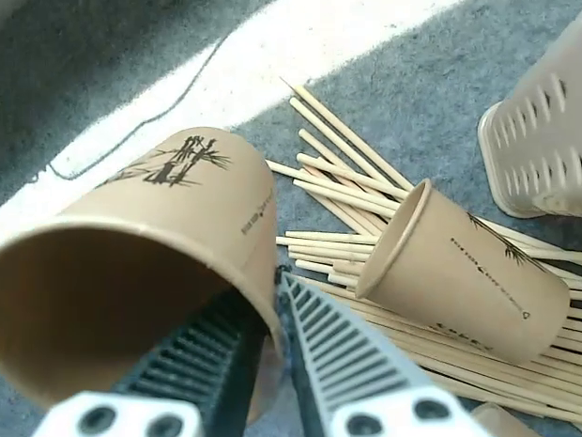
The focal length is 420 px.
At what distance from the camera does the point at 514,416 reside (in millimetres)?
262

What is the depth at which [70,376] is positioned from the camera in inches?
4.99

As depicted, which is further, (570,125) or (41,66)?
(41,66)

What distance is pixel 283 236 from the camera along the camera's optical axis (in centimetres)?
30.2

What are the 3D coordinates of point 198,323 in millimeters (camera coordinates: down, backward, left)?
(26, -106, 23)

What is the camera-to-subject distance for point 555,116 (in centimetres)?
15.6

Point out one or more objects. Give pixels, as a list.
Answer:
- paper cup [131, 263]

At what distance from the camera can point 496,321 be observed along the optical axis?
0.665ft

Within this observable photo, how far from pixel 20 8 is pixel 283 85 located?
0.820ft

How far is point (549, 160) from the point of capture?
0.17m

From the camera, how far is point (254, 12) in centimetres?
30.8

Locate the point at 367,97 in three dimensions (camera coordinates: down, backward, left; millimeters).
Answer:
(-82, -288, -52)

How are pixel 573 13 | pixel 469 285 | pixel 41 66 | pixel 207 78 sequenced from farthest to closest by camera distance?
1. pixel 41 66
2. pixel 207 78
3. pixel 573 13
4. pixel 469 285

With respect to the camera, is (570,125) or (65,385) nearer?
(65,385)

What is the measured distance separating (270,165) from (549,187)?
17.5 cm

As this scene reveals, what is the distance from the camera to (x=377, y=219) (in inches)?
11.15

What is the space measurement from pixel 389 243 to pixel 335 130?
92 mm
